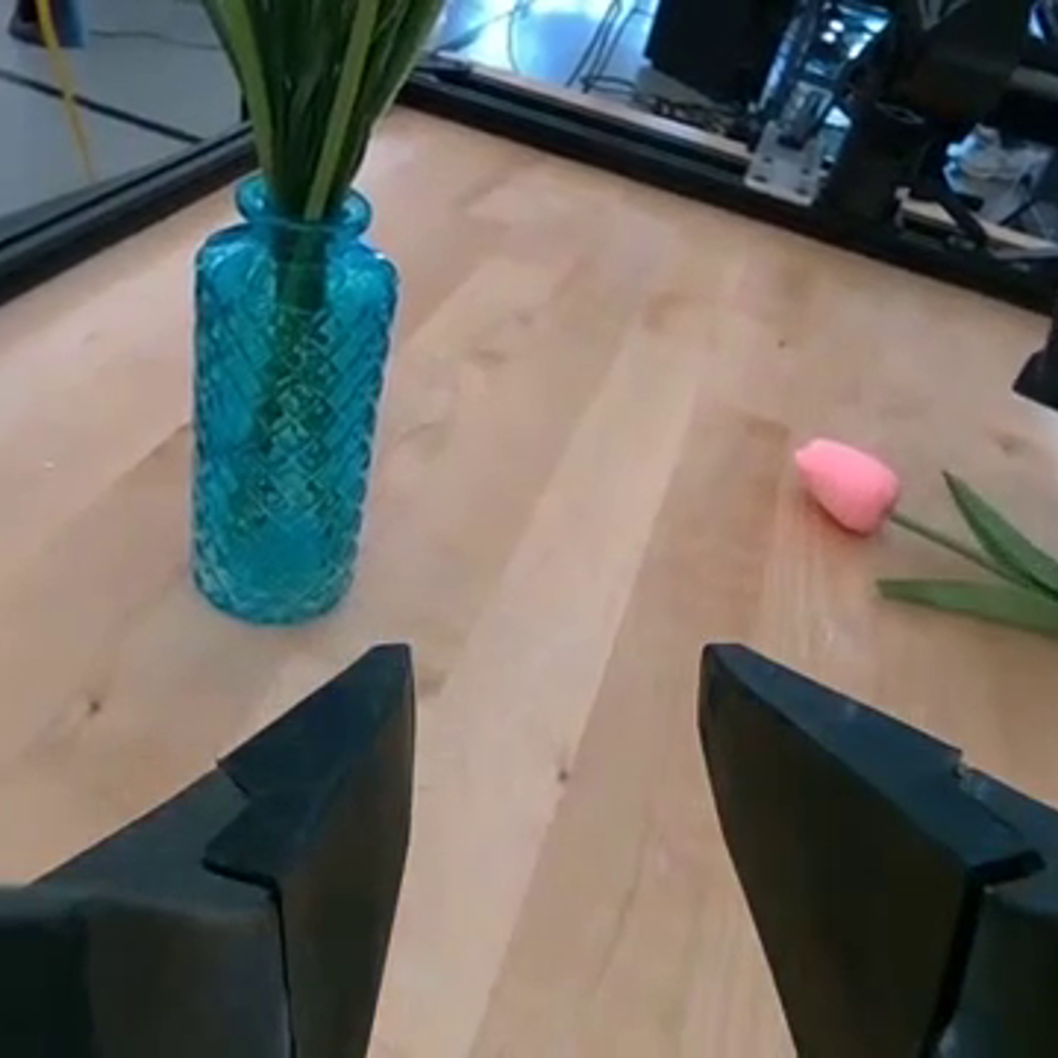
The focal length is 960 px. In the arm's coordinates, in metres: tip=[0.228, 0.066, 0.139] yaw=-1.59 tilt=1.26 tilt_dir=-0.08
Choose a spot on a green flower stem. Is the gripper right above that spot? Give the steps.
Green flower stem: pixel (924, 530)
Where the gripper would land: below the image
Gap right in the image ≈ 0.227 m
Gap up in the image ≈ 0.269 m
Image right, in the arm's axes = (cos(yaw), sin(yaw)) = (cos(-1.59), sin(-1.59)) = (-0.019, -1.000)
Image up, in the arm's axes = (-sin(yaw), cos(yaw)) = (1.000, -0.019)
Move = gap right × image right + gap up × image up = 0.227 × (-0.019, -1.000) + 0.269 × (1.000, -0.019) = (0.265, -0.232) m
Goal = tip + move = (0.228, 0.066) + (0.265, -0.232) = (0.493, -0.166) m
Length of the move = √(0.265² + (-0.232)²) = 0.352 m
Lined up (within 0.02 m)? 0.352 ≥ 0.02, so no
